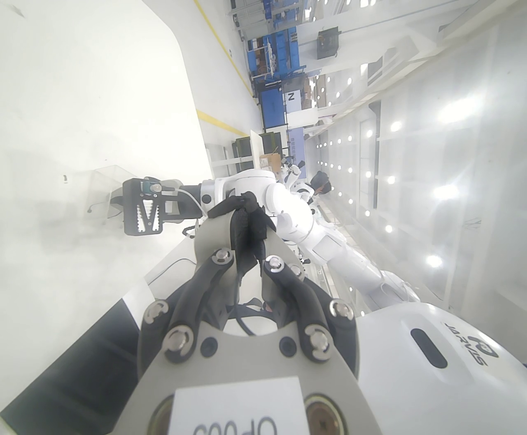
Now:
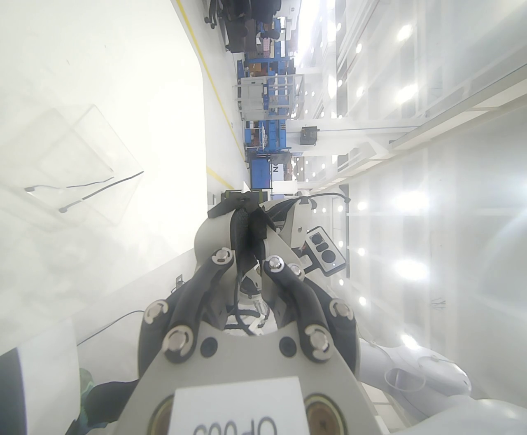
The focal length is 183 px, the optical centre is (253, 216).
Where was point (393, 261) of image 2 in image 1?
[428, 185]
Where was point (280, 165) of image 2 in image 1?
[296, 92]
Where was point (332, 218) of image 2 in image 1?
[359, 147]
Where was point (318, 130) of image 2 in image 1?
[340, 32]
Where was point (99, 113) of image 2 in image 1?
[113, 154]
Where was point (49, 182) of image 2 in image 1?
[107, 214]
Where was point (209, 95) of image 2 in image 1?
[197, 22]
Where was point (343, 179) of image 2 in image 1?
[375, 95]
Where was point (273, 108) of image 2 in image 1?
[278, 13]
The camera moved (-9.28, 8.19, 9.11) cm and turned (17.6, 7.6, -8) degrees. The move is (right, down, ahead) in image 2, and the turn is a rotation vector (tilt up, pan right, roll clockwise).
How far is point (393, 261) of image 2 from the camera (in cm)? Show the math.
Same point in image 1: (428, 185)
Lens distortion: small
Corrected for the turn = (428, 185) rotated by (-17.6, -7.6, 8) degrees = (387, 263)
Disparity in x = 387 - 393 = -6 px, too small to triangulate
Depth ≈ 453.5 cm
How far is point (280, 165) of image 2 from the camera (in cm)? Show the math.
Same point in image 1: (296, 92)
Lens distortion: small
Corrected for the turn = (296, 92) rotated by (-17.6, -7.6, 8) degrees = (278, 168)
Disparity in y = 168 - 165 = 3 px, too small to triangulate
Depth ≈ 638.6 cm
